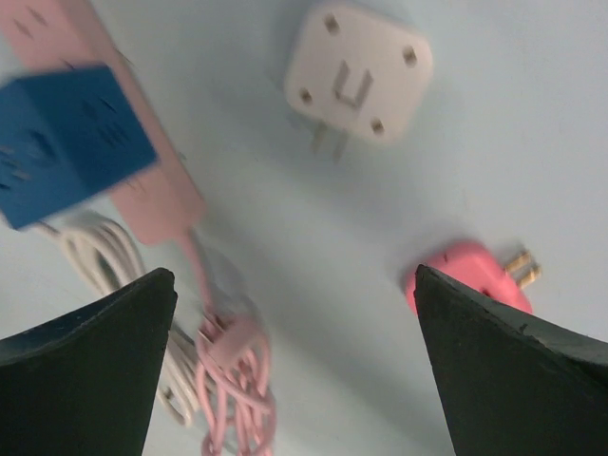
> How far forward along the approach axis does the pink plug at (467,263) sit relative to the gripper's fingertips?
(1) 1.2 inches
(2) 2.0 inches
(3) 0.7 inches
2
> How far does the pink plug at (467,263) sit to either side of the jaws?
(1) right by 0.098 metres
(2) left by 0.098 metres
1
